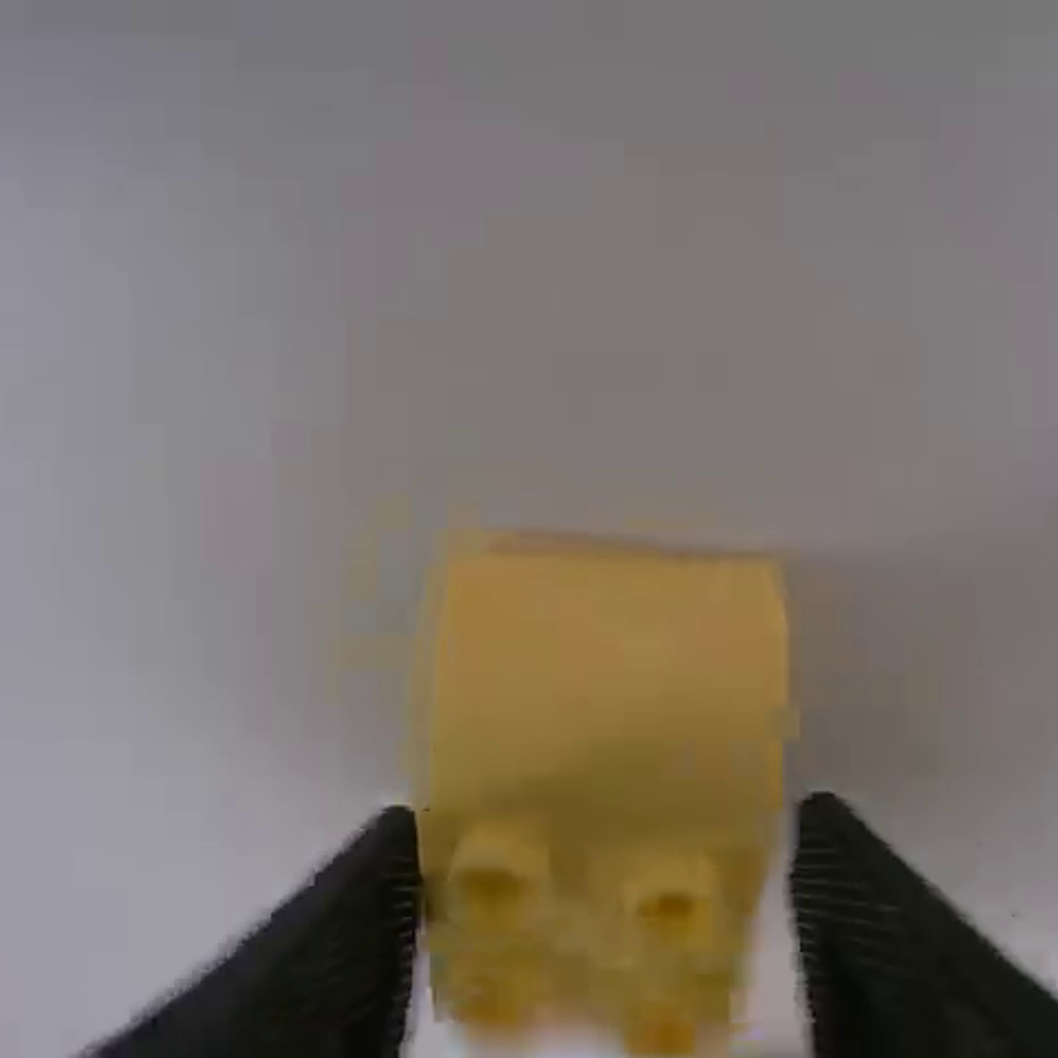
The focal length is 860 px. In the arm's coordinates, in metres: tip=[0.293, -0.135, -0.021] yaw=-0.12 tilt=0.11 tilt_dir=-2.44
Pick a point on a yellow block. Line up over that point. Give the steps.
Yellow block: pixel (609, 684)
Going straight down, the gripper lands at: (611, 849)
Gap right in the image ~ 0.001 m
Gap up in the image ~ 0.027 m
Image right, in the arm's axes = (cos(yaw), sin(yaw)) = (cos(-0.12), sin(-0.12)) = (0.993, -0.120)
Image up, in the arm's axes = (-sin(yaw), cos(yaw)) = (0.120, 0.993)
Move = gap right * image right + gap up * image up = 0.001 * (0.993, -0.120) + 0.027 * (0.120, 0.993) = (0.004, 0.027) m
Goal = tip + move = (0.293, -0.135) + (0.004, 0.027) = (0.297, -0.108) m
Distance to move = sqrt(0.004**2 + 0.027**2) = 0.027 m
Lined up to begin with (within 0.02 m)? 0.027 >= 0.02, so no
